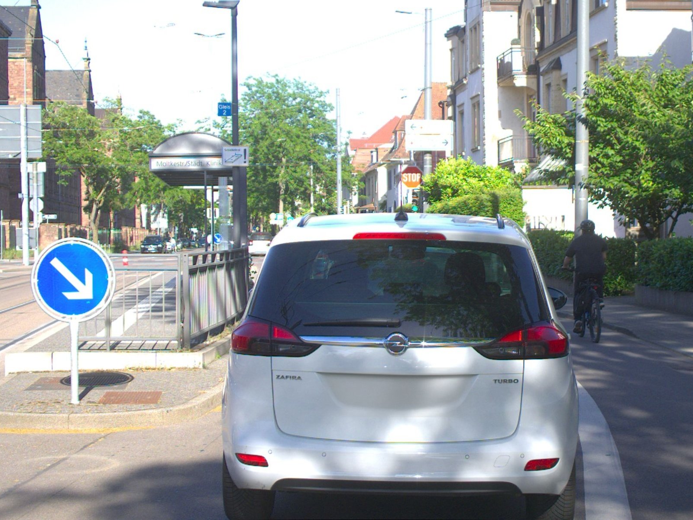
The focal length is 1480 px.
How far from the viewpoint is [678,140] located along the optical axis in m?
26.9

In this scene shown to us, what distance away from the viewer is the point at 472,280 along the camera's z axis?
22.7 ft

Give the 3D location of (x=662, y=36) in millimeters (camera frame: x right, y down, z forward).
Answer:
(9954, -6976, 46532)

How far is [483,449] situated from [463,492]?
225mm

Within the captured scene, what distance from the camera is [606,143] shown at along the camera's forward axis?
3197cm

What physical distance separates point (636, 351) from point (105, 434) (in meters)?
9.80

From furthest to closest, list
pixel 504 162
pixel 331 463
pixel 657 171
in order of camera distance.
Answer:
1. pixel 504 162
2. pixel 657 171
3. pixel 331 463

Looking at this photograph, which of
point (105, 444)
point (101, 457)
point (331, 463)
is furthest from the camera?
point (105, 444)

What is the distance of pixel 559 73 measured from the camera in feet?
190

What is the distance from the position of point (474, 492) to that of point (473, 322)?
776 mm

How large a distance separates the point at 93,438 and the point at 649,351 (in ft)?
32.1

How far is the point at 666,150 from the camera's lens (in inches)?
1095

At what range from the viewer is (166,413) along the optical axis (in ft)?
37.8

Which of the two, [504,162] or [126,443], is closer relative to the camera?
[126,443]

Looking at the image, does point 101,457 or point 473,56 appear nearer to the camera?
point 101,457

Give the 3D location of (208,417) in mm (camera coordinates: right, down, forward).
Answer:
(-1104, 1258, 11936)

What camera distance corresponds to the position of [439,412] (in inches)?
272

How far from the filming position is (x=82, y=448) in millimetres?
11484

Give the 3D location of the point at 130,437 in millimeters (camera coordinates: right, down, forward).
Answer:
(-1588, 1300, 10940)

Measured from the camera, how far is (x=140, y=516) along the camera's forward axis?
8060 millimetres

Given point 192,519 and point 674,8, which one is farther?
point 674,8

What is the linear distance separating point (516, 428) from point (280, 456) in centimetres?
111

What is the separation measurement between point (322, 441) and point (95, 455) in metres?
3.52
